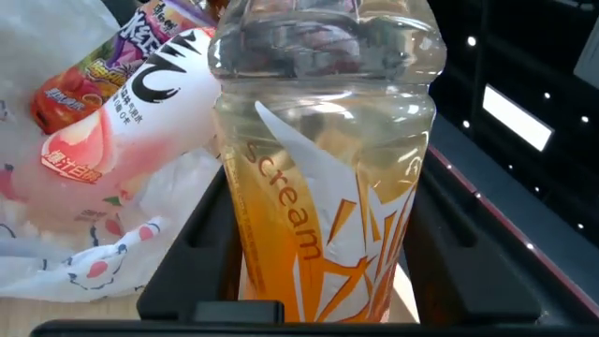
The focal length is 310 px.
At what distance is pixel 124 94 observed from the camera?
0.190m

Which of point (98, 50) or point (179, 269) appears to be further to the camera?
point (98, 50)

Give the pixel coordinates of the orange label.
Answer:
(327, 187)

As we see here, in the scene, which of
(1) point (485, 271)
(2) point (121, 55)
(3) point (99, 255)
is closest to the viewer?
(1) point (485, 271)

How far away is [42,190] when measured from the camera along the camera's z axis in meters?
0.180

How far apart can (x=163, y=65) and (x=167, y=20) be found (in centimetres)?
9.4

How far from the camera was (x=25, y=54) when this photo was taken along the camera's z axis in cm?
26.4

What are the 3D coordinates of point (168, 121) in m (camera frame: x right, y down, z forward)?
(-0.080, -0.030, 0.185)

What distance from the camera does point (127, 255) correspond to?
7.73 inches

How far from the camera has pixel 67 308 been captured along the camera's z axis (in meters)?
0.186

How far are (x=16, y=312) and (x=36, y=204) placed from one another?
0.193ft

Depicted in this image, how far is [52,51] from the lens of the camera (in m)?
0.272

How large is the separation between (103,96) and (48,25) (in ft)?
0.268

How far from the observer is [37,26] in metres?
0.262

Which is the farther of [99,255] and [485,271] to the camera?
[99,255]

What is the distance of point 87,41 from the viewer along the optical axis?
0.279 metres

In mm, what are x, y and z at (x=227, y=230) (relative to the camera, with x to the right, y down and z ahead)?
(-20, 17, 85)

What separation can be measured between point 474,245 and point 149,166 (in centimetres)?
18.9
